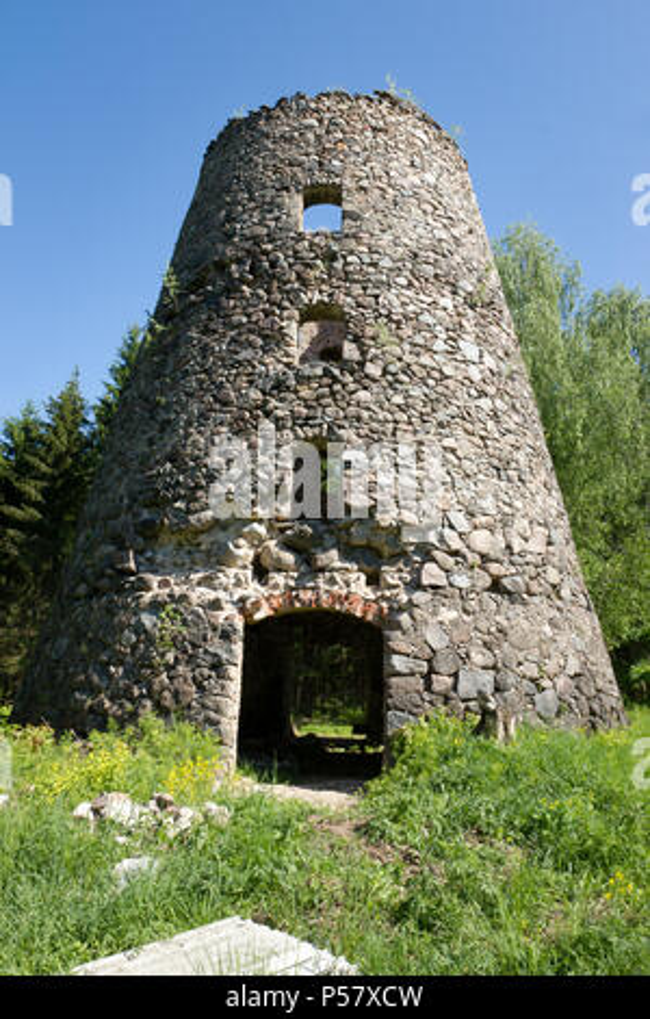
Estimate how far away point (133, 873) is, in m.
3.14
